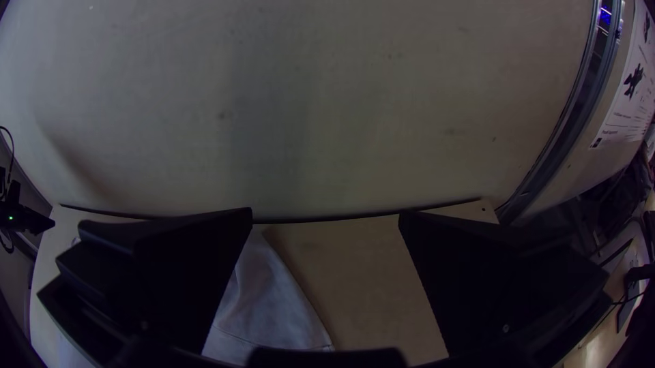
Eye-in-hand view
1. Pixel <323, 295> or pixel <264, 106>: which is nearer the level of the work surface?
pixel <323, 295>
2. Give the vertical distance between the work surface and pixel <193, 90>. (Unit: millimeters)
221
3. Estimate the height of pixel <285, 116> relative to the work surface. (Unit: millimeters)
177
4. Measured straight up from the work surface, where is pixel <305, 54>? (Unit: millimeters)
239
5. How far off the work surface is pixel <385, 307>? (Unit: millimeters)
0
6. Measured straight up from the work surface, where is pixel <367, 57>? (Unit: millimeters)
233
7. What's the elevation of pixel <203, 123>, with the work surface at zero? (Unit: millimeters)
179
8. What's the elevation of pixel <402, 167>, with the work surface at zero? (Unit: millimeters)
88
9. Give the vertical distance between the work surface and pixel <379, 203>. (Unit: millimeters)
15
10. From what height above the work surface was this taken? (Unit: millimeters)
312
